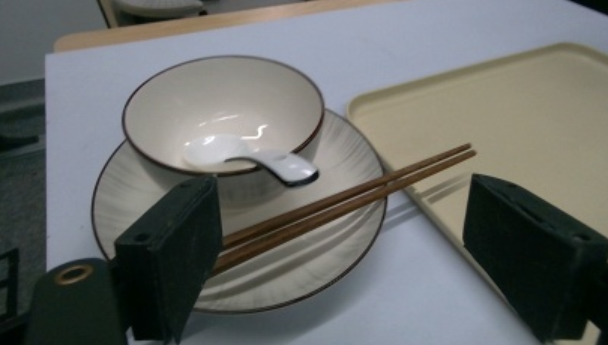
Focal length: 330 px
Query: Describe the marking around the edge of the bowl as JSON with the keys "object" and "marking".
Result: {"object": "bowl", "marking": "thin dark rim line"}
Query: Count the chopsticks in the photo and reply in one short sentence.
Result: There are two chopsticks.
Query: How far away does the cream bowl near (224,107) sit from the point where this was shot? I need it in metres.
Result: 0.236
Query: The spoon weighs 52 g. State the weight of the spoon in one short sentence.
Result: The spoon weighs 52 g.
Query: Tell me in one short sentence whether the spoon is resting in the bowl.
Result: Yes, the spoon is resting in the bowl.
